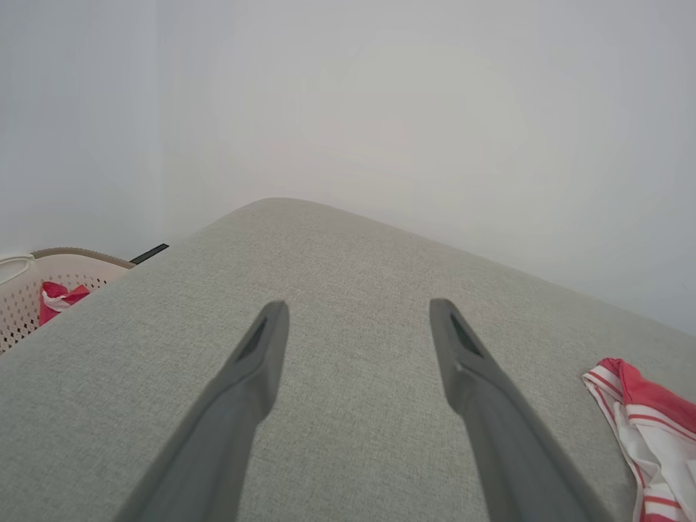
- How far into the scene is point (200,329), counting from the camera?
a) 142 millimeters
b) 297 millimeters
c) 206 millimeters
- b
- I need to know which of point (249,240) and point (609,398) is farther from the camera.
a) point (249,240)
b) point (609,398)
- a
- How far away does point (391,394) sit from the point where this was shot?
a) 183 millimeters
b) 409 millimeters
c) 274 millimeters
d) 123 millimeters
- c
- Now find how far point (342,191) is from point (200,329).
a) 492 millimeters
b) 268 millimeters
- a
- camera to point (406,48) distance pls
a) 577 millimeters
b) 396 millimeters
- a
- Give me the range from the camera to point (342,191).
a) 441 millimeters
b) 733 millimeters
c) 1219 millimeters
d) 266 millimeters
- b
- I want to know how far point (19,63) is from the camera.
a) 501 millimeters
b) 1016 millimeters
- a
